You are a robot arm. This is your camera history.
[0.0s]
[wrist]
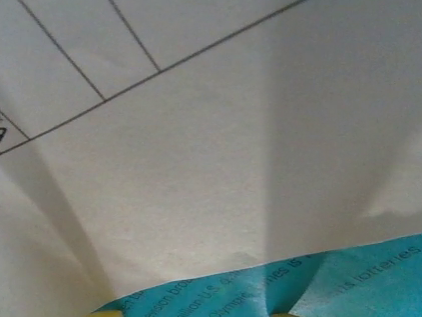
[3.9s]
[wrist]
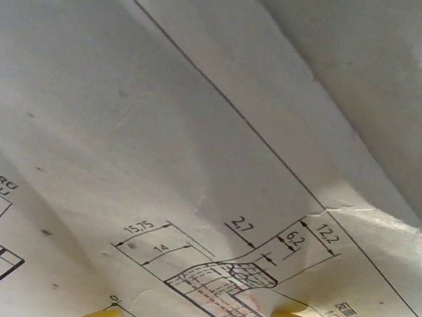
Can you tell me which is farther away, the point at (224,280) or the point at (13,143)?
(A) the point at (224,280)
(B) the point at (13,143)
(A)
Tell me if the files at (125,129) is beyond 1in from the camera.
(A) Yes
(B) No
(A)
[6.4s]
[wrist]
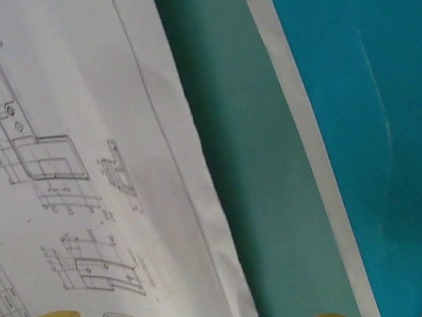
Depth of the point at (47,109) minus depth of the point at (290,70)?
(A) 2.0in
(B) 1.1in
(A)
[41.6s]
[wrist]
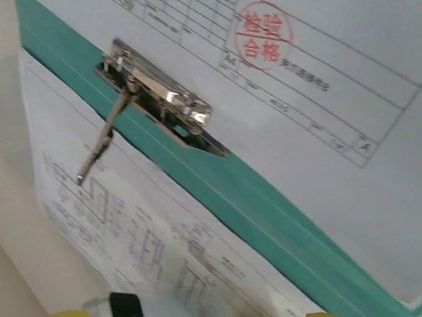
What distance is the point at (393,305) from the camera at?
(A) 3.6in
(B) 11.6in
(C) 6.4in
(C)
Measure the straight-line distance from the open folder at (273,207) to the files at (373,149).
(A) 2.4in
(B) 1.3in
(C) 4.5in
(A)
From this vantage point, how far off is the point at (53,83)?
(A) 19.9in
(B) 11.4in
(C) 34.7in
(B)
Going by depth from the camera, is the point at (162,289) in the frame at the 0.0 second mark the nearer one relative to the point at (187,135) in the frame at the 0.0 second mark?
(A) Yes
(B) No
(B)
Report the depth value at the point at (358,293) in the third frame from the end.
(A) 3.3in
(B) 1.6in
(A)
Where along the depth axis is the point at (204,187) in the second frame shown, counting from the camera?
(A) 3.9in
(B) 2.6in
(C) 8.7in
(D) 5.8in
(B)
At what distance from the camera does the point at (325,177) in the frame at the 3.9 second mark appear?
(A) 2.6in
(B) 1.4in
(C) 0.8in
(A)
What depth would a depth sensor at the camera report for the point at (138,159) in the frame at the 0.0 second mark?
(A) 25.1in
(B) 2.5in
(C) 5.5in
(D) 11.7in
(B)
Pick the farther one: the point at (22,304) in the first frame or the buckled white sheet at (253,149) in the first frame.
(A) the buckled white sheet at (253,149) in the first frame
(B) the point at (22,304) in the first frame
(B)
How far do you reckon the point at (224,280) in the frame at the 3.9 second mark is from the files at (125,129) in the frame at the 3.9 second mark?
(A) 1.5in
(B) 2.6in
(A)
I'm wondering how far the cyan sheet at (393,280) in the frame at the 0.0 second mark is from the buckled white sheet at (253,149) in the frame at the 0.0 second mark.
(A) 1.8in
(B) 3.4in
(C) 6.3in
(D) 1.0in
(A)
